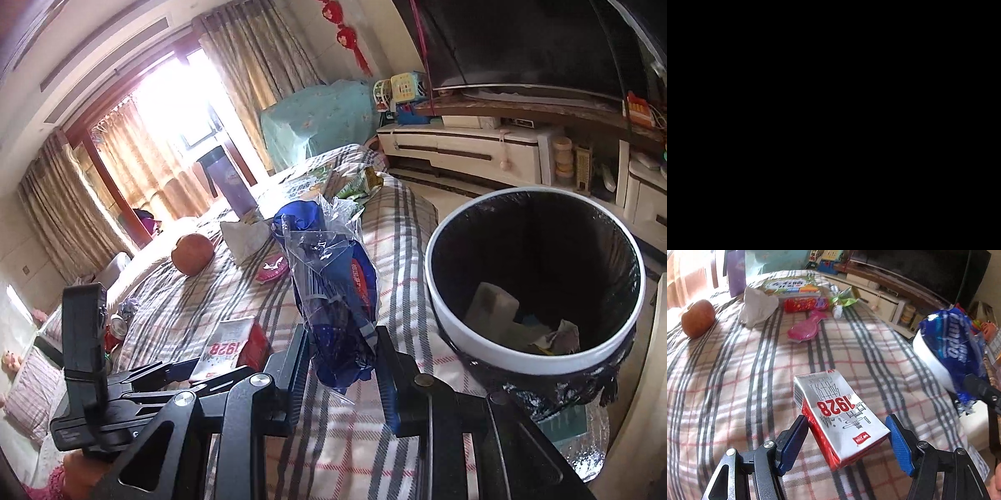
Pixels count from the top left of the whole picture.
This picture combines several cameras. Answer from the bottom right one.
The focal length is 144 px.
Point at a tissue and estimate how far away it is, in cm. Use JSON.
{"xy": [758, 304], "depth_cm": 19.2}
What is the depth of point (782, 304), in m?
0.245
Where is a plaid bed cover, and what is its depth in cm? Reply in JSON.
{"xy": [736, 371], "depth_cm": 14.9}
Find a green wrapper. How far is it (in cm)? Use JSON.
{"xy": [844, 301], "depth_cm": 26.6}
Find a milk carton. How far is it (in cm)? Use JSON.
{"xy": [839, 417], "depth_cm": 10.1}
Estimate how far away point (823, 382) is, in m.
0.120
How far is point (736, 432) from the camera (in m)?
0.107
